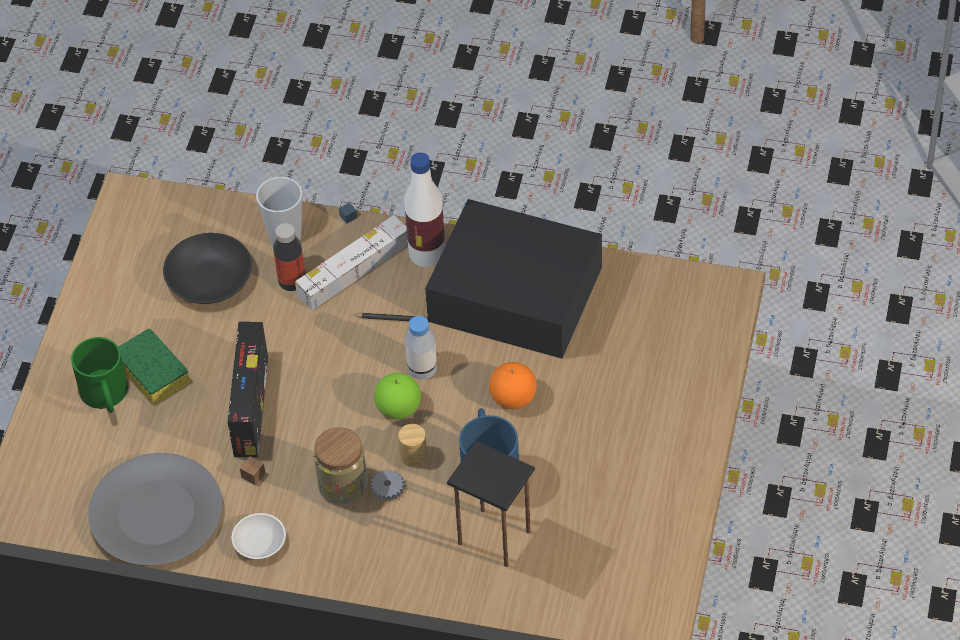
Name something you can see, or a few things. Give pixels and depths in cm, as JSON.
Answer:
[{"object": "bottle", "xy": [420, 349], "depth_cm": 436.2}]

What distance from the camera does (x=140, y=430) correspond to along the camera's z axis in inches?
172.62

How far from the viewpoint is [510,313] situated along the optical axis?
439.4 cm

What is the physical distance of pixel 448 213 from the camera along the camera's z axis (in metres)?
5.492

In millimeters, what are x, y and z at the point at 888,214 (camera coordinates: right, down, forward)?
(786, -203, 5453)

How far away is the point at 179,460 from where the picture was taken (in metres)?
4.330

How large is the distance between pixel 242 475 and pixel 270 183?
510mm

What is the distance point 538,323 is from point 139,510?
67.6 cm

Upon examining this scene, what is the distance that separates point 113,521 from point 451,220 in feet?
4.577

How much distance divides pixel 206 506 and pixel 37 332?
1178 millimetres

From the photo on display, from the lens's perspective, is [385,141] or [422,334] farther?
[385,141]

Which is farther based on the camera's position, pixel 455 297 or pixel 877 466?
pixel 877 466

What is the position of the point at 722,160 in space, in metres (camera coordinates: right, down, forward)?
(0.475, -0.312, 5.549)

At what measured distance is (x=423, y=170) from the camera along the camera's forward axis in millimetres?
4392

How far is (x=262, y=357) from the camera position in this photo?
4388 millimetres

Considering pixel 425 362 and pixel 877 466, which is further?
pixel 877 466

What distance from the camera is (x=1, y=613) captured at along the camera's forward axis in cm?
406.4

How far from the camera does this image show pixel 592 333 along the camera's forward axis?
4.468 meters
